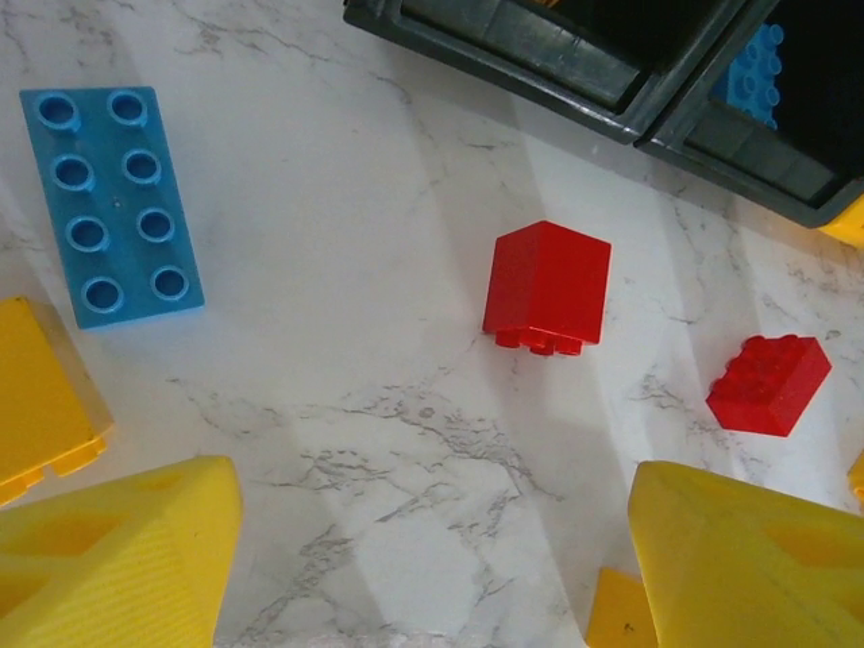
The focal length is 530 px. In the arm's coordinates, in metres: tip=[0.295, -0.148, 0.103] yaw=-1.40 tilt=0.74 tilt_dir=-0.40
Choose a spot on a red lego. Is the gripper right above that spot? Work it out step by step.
Red lego: at (547, 286)
Where the gripper would land: (314, 430)
Error right in the image ≈ 0.071 m
Error up in the image ≈ 0.051 m
Image right, in the arm's axes = (cos(yaw), sin(yaw)) = (cos(-1.40), sin(-1.40)) = (0.170, -0.985)
Image up, in the arm's axes = (-sin(yaw), cos(yaw)) = (0.985, 0.170)
Move = error right × image right + error up × image up = 0.071 × (0.170, -0.985) + 0.051 × (0.985, 0.170) = (0.062, -0.061) m
Target = tip + move = (0.295, -0.148) + (0.062, -0.061) = (0.357, -0.209) m
Distance to move = √(0.062² + (-0.061)²) = 0.087 m
Lined up (within 0.02 m)? 0.087 ≥ 0.02, so no
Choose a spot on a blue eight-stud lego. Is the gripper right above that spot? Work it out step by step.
Blue eight-stud lego: at (112, 203)
Where the gripper would land: (314, 430)
Error right in the image ≈ -0.061 m
Error up in the image ≈ 0.064 m
Image right, in the arm's axes = (cos(yaw), sin(yaw)) = (cos(-1.40), sin(-1.40)) = (0.170, -0.985)
Image up, in the arm's axes = (-sin(yaw), cos(yaw)) = (0.985, 0.170)
Move = error right × image right + error up × image up = -0.061 × (0.170, -0.985) + 0.064 × (0.985, 0.170) = (0.053, 0.071) m
Target = tip + move = (0.295, -0.148) + (0.053, 0.071) = (0.348, -0.077) m
Distance to move = √(0.053² + 0.071²) = 0.089 m
Lined up (within 0.02 m)? 0.089 ≥ 0.02, so no
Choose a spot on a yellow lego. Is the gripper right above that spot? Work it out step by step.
Yellow lego: at (37, 393)
Where the gripper would land: (314, 430)
Error right in the image ≈ -0.073 m
Error up in the image ≈ 0.015 m
Image right, in the arm's axes = (cos(yaw), sin(yaw)) = (cos(-1.40), sin(-1.40)) = (0.170, -0.985)
Image up, in the arm's axes = (-sin(yaw), cos(yaw)) = (0.985, 0.170)
Move = error right × image right + error up × image up = -0.073 × (0.170, -0.985) + 0.015 × (0.985, 0.170) = (0.002, 0.074) m
Target = tip + move = (0.295, -0.148) + (0.002, 0.074) = (0.297, -0.074) m
Distance to move = √(0.002² + 0.074²) = 0.074 m
Lined up (within 0.02 m)? 0.074 ≥ 0.02, so no
